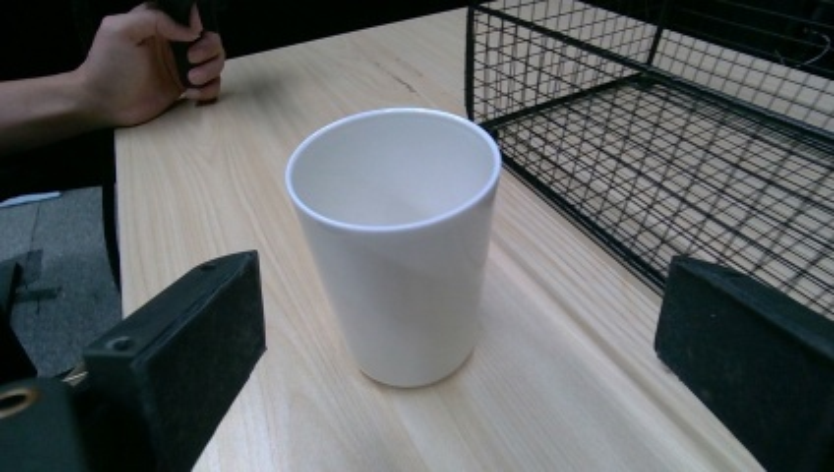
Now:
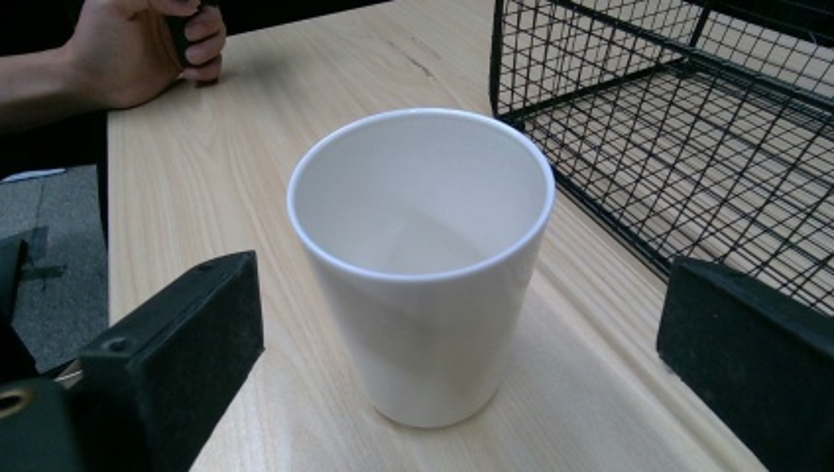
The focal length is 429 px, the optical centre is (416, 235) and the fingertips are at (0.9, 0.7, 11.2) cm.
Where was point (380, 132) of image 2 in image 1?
[363, 128]
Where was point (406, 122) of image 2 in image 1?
[383, 118]
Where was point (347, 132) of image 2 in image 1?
[335, 127]
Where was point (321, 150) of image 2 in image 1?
[313, 140]
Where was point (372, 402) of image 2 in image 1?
[360, 366]
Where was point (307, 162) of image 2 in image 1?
[301, 149]
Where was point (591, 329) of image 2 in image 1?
[560, 309]
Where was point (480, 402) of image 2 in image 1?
[455, 363]
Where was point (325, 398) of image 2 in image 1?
[319, 367]
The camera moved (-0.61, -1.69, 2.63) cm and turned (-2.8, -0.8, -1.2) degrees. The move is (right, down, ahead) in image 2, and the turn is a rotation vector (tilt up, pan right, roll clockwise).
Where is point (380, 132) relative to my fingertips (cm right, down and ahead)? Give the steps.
Match in image 1: (363, 128)
Lens distortion: small
With the camera's turn undone = (363, 128) rotated by (2.8, 0.8, 1.2) degrees = (371, 105)
Disparity in y = 105 - 132 = -27 px
Pixels from centre = 105 - 235 = -130 px
Depth = (focal length * move down - pixels from centre * move ahead) / disparity = (429 * (-1.69) - (-130) * 2.63) / (-27) = (-725.01 - (-341.9)) / (-27) = -383.11 / (-27) = 14.2 cm
Right of the camera = (x - centre x) * depth / focal length = (380 - 416) * 14.2 / 429 = -1.2 cm
Down from the camera = (y - centre y) * depth / focal length = (132 - 235) * 14.2 / 429 = -3.4 cm
Offset = (right, down, depth) - fingertips = (-1.2, -3.4, 14.2) - (0.9, 0.7, 11.2) = (-2.1, -4.1, 3.0) cm
Would closing now pinch that exact spot? no
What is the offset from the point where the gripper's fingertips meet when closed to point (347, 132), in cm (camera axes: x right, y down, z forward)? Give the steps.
Match in image 1: (335, 127)
Lens distortion: small
With the camera's turn undone = (335, 127) rotated by (2.8, 0.8, 1.2) degrees = (343, 103)
Disparity in y = 103 - 132 = -29 px
Pixels from centre = 103 - 235 = -132 px
Depth = (focal length * move down - pixels from centre * move ahead) / disparity = (429 * (-1.69) - (-132) * 2.63) / (-29) = (-725.01 - (-347.16)) / (-29) = -377.85 / (-29) = 13.0 cm
Right of the camera = (x - centre x) * depth / focal length = (347 - 416) * 13.0 / 429 = -2.1 cm
Down from the camera = (y - centre y) * depth / focal length = (132 - 235) * 13.0 / 429 = -3.1 cm
Offset = (right, down, depth) - fingertips = (-2.1, -3.1, 13.0) - (0.9, 0.7, 11.2) = (-3.0, -3.8, 1.8) cm
Would closing now pinch that exact spot? no
